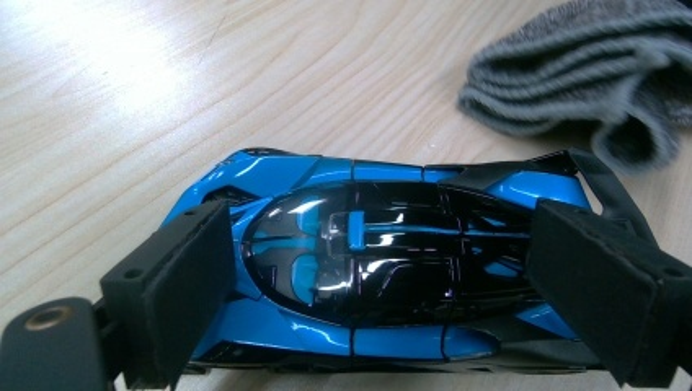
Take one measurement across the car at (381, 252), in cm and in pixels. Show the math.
True size ≈ 6.3 cm
Endpoints: (381, 371), (382, 164)
Size in pixels = √((382 - 381)² + (371 - 164)²) = 207 px
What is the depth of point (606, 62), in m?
0.137
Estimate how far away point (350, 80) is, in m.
0.176
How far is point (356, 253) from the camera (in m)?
0.095
